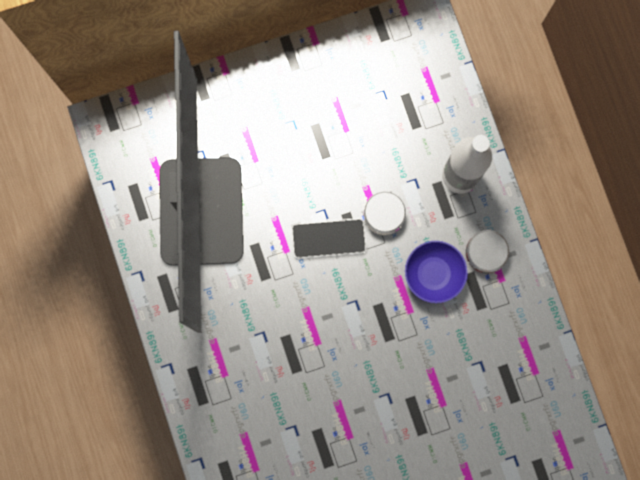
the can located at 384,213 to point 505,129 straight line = 0.84 m.
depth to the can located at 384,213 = 2.34 m.
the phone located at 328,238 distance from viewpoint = 2.36 m.
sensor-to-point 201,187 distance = 2.37 m.
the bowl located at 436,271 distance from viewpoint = 2.36 m.
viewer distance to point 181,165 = 1.99 m.
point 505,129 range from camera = 3.06 m.
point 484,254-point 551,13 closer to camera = Point 484,254.
